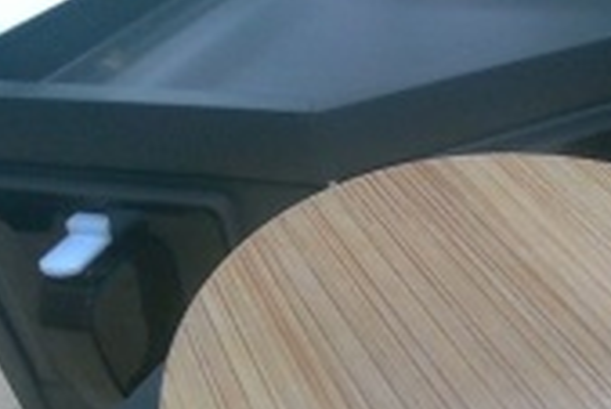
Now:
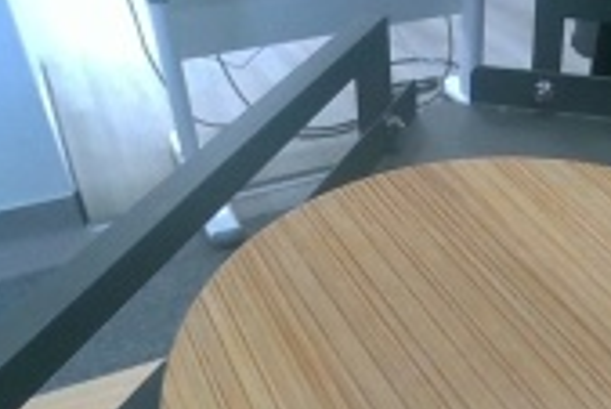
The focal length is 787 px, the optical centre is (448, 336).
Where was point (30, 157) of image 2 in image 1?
out of view
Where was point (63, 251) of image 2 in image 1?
hidden
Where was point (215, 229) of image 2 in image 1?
hidden
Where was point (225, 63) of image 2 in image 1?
hidden
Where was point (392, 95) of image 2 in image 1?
out of view
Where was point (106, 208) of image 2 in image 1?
hidden
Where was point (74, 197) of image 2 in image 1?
hidden
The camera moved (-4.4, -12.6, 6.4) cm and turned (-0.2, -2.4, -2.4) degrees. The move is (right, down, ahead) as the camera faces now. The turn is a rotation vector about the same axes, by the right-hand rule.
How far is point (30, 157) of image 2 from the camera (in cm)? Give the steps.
In image 1: out of view, so can't triangulate
Depth by eye: about 152.8 cm
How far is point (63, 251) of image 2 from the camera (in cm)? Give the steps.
In image 1: hidden, so can't triangulate
Depth by eye: about 156.2 cm
